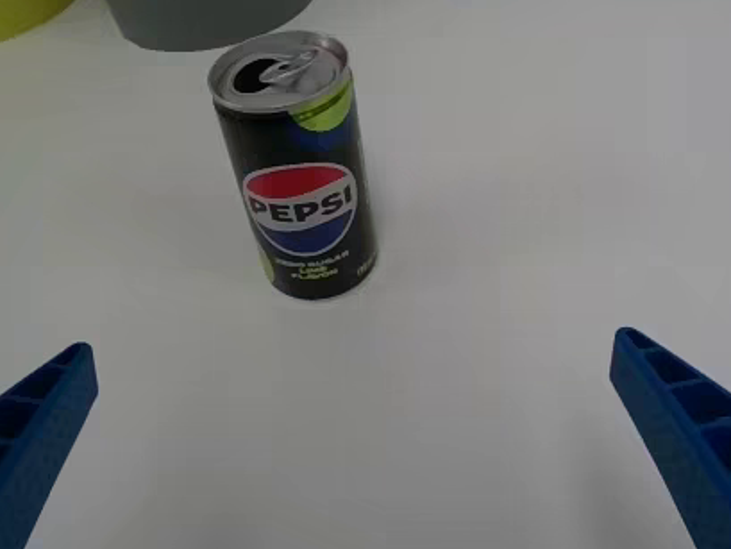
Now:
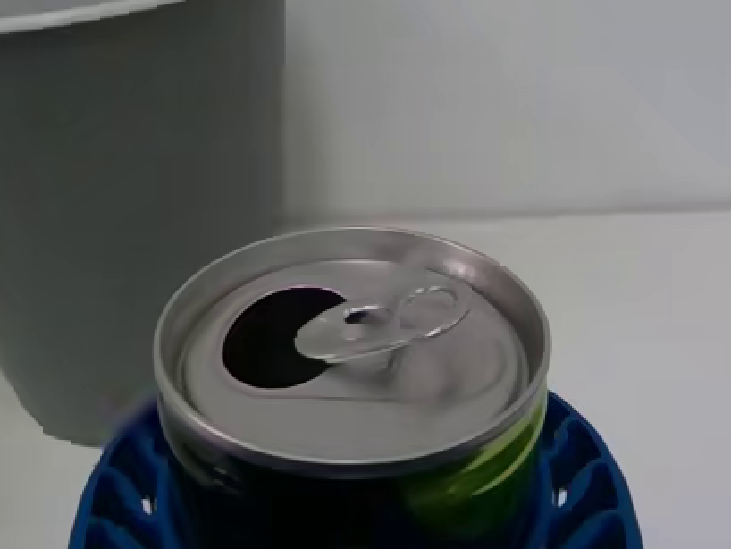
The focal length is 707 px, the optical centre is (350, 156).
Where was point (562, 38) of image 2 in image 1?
out of view
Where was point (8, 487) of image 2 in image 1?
[116, 70]
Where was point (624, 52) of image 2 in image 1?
out of view
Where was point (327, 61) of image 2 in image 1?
out of view
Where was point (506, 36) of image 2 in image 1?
out of view
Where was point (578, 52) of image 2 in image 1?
out of view
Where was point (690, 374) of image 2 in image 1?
out of view
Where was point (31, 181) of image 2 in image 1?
out of view
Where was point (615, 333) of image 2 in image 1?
out of view
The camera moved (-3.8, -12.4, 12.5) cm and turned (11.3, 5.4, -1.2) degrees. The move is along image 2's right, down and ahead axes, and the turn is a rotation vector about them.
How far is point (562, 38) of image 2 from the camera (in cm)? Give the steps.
In image 1: out of view, so can't triangulate
Depth ≈ 44.9 cm
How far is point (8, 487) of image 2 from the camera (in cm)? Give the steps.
In image 1: (116, 70)
Lens distortion: small
Without the rotation = (116, 70) rotated by (-11.3, -5.4, 1.2) degrees = (41, 204)
Shift in y = 204 − 487 = -283 px
Pixels from centre = 204 − 156 = 48 px
Depth = (focal length × move down − pixels from centre × move ahead) / shift = (707 × (-12.4) − 48 × 12.5) / (-283) = (-8766.8 − 600) / (-283) = -9366.8 / (-283) = 33.1 cm
